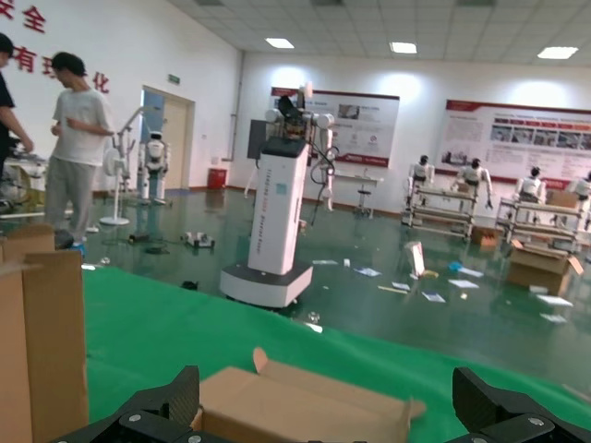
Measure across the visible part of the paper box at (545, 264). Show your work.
Real size ≈ 40.3 cm
Endpoints: (541, 285), (549, 249)
Size in the image = sqrt((549 - 541)^2 + (285 - 249)^2) = 37 px
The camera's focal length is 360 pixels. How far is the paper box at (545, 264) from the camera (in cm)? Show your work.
Distance = focal length * real size / size in the image = 360 * 40.3 / 37 = 392.1 cm
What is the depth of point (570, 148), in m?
6.46
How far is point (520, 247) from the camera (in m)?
4.04
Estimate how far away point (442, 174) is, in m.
7.06
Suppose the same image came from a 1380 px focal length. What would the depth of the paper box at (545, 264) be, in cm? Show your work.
Distance = focal length * real size / size in the image = 1380 * 40.3 / 37 = 1503.1 cm
